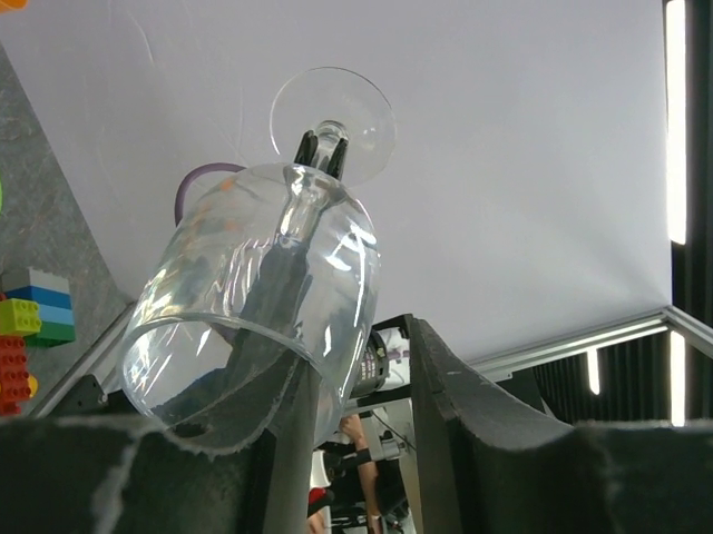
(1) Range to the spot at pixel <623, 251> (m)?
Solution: 0.845
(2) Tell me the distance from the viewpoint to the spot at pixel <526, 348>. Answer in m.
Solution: 0.900
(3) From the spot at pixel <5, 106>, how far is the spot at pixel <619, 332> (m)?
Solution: 1.023
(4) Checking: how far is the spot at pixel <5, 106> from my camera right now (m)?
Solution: 0.611
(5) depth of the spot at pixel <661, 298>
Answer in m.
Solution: 0.883
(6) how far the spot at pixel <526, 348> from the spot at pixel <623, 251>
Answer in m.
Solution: 0.248
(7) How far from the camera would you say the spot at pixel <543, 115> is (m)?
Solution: 0.754
